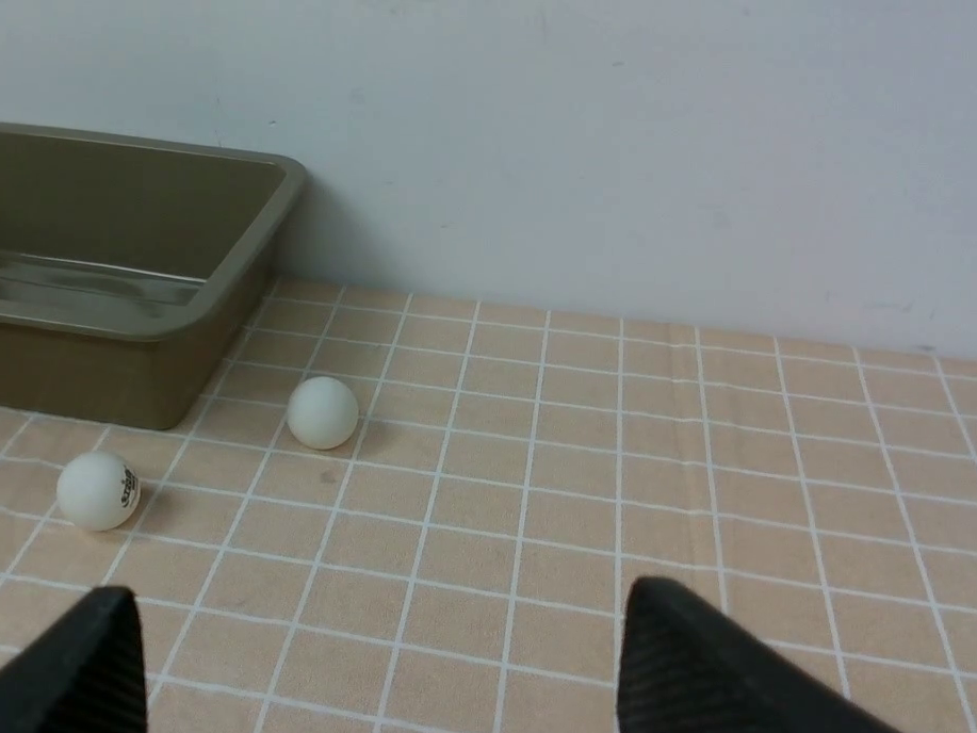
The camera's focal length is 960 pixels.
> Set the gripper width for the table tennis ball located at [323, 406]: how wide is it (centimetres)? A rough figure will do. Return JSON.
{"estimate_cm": 4}
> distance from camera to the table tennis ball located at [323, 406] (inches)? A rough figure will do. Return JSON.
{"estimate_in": 20}
